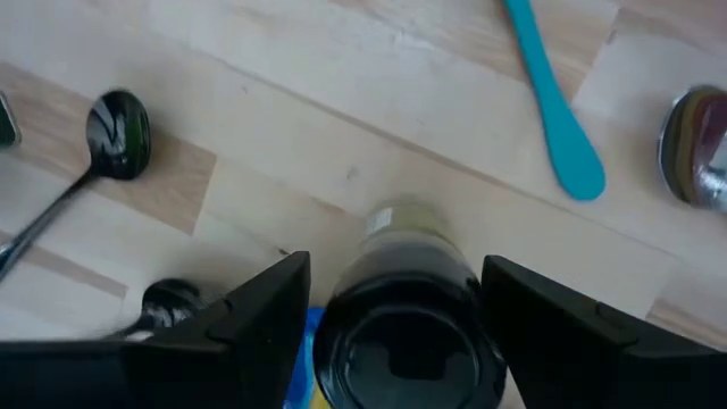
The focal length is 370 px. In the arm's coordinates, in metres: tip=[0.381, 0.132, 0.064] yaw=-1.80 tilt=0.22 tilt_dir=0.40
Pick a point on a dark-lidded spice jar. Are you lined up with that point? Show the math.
Dark-lidded spice jar: at (403, 331)
Where the gripper would land: (400, 269)
Offset right in the picture ≈ 0.003 m
Offset up in the picture ≈ -0.002 m
Picture right, in the arm's axes = (cos(yaw), sin(yaw)) = (cos(-1.80), sin(-1.80)) = (-0.227, -0.974)
Picture up, in the arm's axes = (-sin(yaw), cos(yaw)) = (0.974, -0.227)
Move = offset right × picture right + offset up × picture up = 0.003 × (-0.227, -0.974) + (-0.002) × (0.974, -0.227) = (-0.003, -0.002) m
Goal = tip + move = (0.381, 0.132) + (-0.003, -0.002) = (0.378, 0.130) m
Distance to move = √((-0.003)² + (-0.002)²) = 0.004 m
Lined up (within 0.02 m)? 0.004 < 0.02, so yes
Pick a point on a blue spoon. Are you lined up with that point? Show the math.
Blue spoon: at (553, 103)
Where the gripper would land: (400, 269)
Offset right in the picture ≈ 0.064 m
Offset up in the picture ≈ 0.054 m
Picture right, in the arm's axes = (cos(yaw), sin(yaw)) = (cos(-1.80), sin(-1.80)) = (-0.227, -0.974)
Picture up, in the arm's axes = (-sin(yaw), cos(yaw)) = (0.974, -0.227)
Move = offset right × picture right + offset up × picture up = 0.064 × (-0.227, -0.974) + 0.054 × (0.974, -0.227) = (0.038, -0.075) m
Goal = tip + move = (0.381, 0.132) + (0.038, -0.075) = (0.419, 0.057) m
Distance to move = √(0.038² + (-0.075)²) = 0.084 m
Lined up (within 0.02 m)? 0.084 ≥ 0.02, so no
